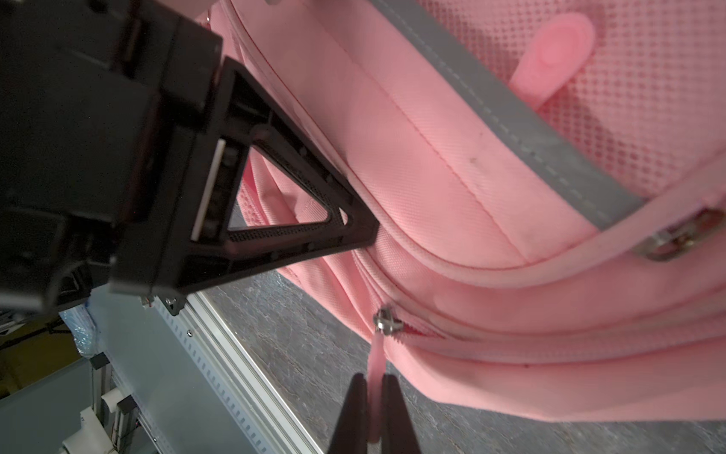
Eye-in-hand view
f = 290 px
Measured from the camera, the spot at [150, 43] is 0.07 m away.
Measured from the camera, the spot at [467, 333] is 0.11 m away.
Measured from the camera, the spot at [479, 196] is 0.09 m away.
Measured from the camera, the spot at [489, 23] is 0.09 m away.
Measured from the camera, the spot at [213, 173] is 0.09 m away.
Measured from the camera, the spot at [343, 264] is 0.15 m away.
